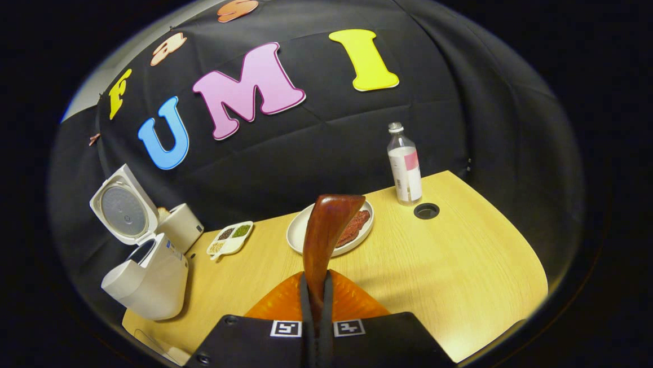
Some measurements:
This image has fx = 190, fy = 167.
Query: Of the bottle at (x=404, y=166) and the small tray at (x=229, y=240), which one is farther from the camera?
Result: The small tray sits farther back.
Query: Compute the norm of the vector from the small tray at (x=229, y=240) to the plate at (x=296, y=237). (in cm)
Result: That's roughly 24.4cm.
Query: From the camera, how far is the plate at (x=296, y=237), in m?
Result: It's about 0.383m away.
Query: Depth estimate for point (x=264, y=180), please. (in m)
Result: That's 0.603m.
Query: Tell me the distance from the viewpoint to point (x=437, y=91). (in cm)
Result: Point (x=437, y=91) sits about 47.0cm away.
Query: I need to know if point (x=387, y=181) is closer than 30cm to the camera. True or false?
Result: False.
